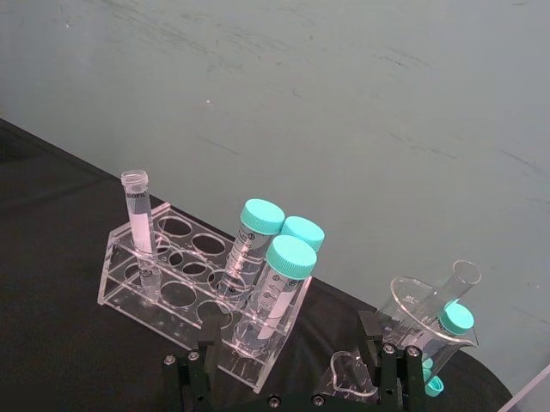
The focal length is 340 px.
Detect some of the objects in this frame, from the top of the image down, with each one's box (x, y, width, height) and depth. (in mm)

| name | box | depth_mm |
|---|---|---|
| centrifuge tube | [121, 170, 41, 131] | 239 |
| turquoise cap | [241, 199, 43, 36] | 258 |
| centrifuge tube | [217, 199, 67, 108] | 254 |
| turquoise cap | [281, 216, 44, 36] | 262 |
| turquoise cap | [266, 235, 51, 46] | 223 |
| centrifuge tube | [234, 235, 83, 120] | 219 |
| clear beaker | [376, 277, 102, 102] | 267 |
| centrifuge tube | [402, 300, 72, 60] | 243 |
| turquoise cap | [439, 301, 35, 35] | 244 |

